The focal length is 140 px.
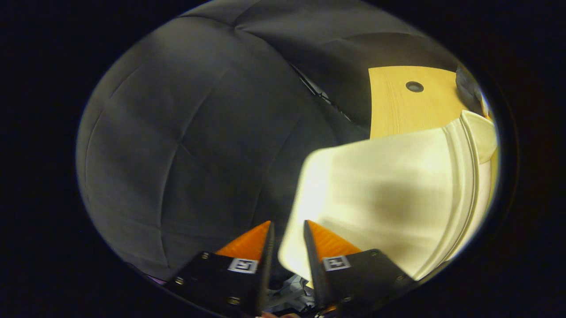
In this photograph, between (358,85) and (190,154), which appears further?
(358,85)

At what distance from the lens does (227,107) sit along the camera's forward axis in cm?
40.8

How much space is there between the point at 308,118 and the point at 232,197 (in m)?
0.499

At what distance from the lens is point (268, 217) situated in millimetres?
604

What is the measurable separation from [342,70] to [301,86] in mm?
207

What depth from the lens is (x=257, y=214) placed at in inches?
22.30

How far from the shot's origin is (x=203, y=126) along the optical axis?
0.376 metres

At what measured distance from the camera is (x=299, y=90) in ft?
1.834

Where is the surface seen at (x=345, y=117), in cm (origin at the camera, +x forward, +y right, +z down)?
(78.7, 35.3, -33.1)

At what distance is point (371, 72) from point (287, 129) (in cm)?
44.1

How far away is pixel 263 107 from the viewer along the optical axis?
484mm

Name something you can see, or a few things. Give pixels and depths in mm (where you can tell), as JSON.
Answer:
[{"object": "light wooden tabletop", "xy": [398, 110], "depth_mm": 265}, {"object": "box", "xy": [481, 132]}]

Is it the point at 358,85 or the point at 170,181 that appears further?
the point at 358,85

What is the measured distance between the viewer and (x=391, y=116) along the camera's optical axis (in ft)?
0.909

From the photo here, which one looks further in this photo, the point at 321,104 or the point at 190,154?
the point at 321,104

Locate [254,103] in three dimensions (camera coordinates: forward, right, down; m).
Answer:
(0.460, -0.114, -0.249)

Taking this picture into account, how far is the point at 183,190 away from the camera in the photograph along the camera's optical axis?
36.6 cm

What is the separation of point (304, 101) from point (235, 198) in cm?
54.5
